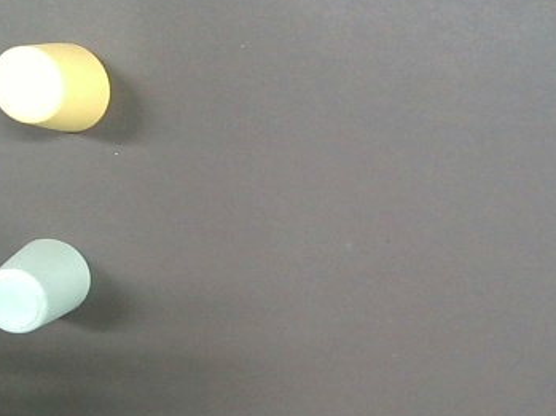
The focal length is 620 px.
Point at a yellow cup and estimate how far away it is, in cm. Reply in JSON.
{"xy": [46, 83], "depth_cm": 46.5}
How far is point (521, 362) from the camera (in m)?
0.62
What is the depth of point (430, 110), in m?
0.55
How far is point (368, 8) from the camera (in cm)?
53.1
